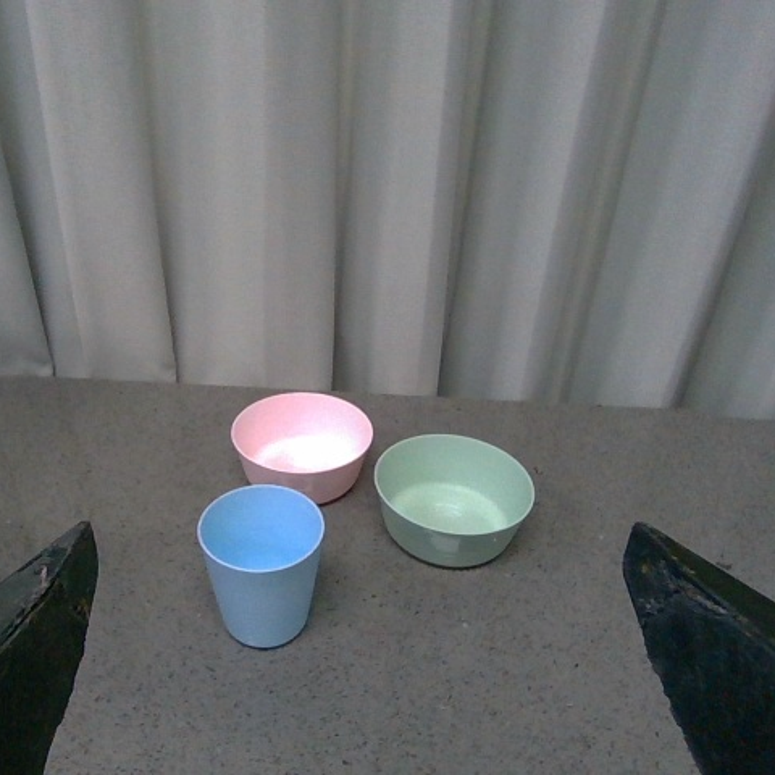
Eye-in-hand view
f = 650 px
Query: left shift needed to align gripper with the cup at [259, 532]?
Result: yes
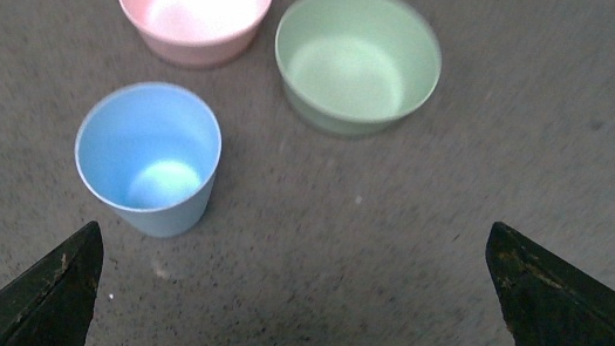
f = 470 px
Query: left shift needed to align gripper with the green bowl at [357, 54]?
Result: no
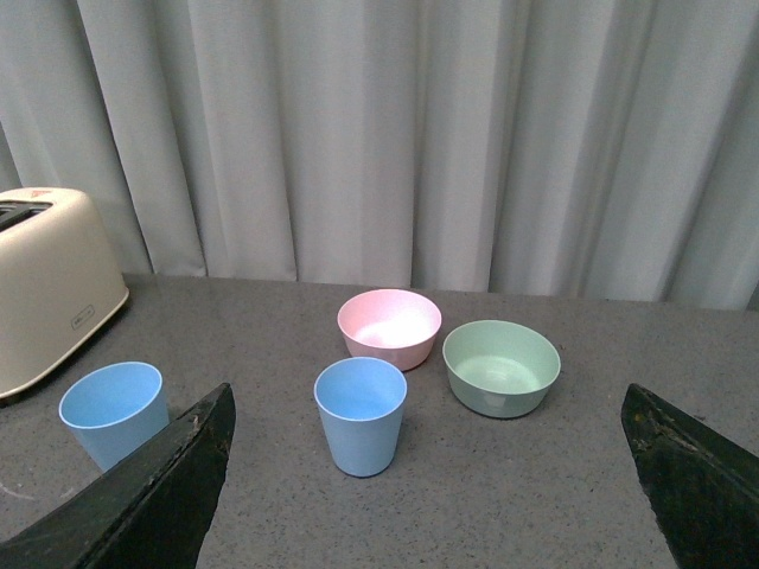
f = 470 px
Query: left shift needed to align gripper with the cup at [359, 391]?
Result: yes
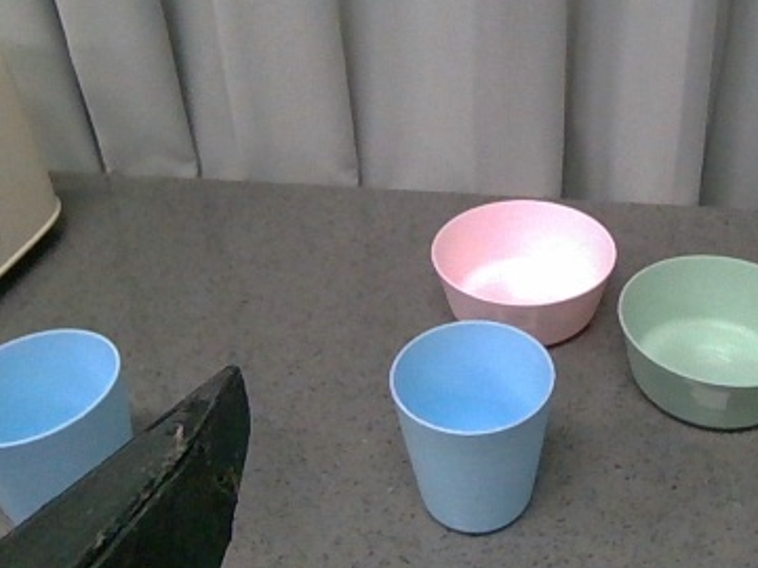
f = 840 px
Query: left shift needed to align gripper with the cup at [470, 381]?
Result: yes
